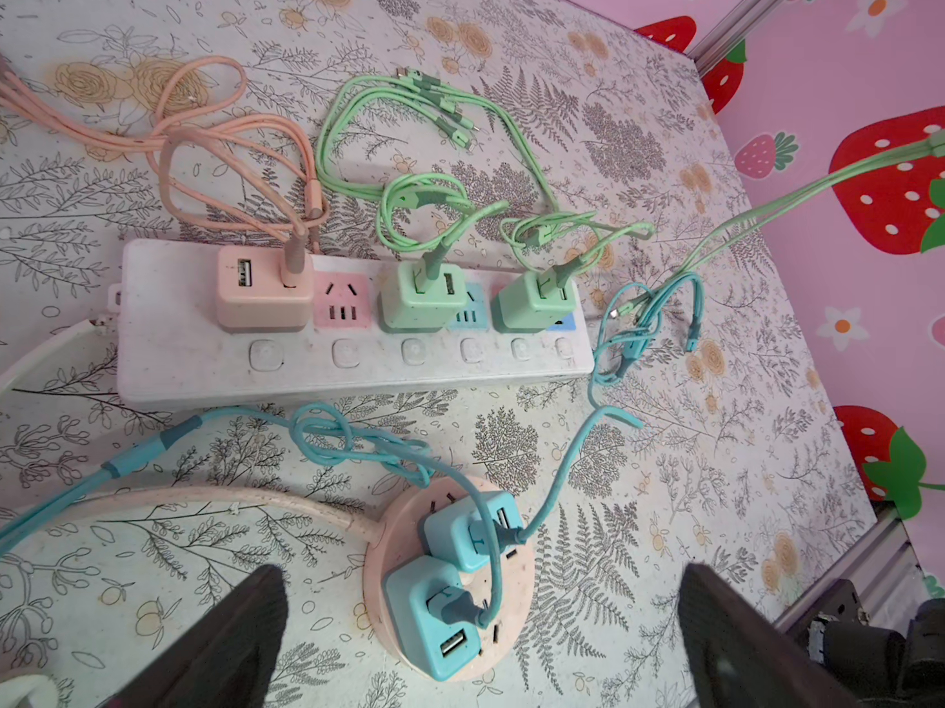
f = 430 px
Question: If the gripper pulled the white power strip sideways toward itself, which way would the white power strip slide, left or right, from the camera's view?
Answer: Right

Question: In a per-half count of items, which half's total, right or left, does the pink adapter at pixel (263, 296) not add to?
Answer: Right

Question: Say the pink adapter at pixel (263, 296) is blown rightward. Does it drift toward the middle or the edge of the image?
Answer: The middle

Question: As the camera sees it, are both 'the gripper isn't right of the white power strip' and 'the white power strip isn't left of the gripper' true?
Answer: No

